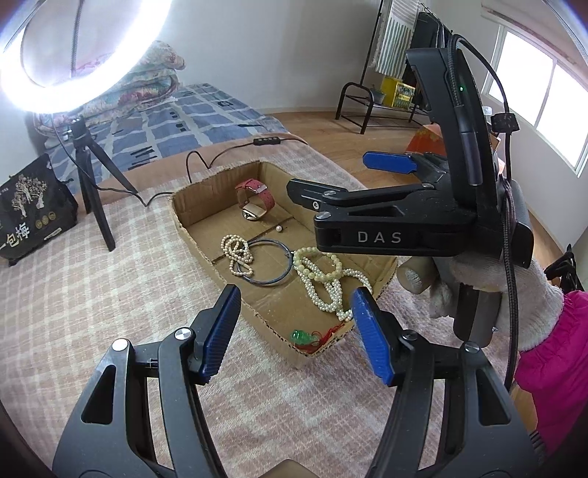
**Please tell me the depth of the point at x=244, y=143 as seen from the camera.
a) 0.508 meters
b) 0.237 meters**
a)

**Estimate, in the real 3D scene, the distance from the point at x=158, y=92 to the point at x=299, y=310.
a) 2.221 meters
b) 1.037 meters**
b)

**Give me the range from the camera to the point at x=158, y=92.
a) 0.718 meters
b) 0.506 meters**
a)

**Camera distance of the point at x=244, y=421?
a) 0.154 meters
b) 0.513 meters
c) 0.084 meters
d) 0.281 meters**
a)

**For this photo, is the point at x=319, y=93 or the point at x=299, y=310 closer to the camera?
a) the point at x=319, y=93
b) the point at x=299, y=310**
b)

**Could you check which is nearer to the camera, the point at x=385, y=163 or the point at x=401, y=238?
a) the point at x=385, y=163
b) the point at x=401, y=238**
b)

**What is the true 3D distance from the point at x=385, y=163 to the point at x=319, y=93?
a) 1.940 meters
b) 5.410 meters
c) 1.162 meters
d) 3.240 meters**
a)

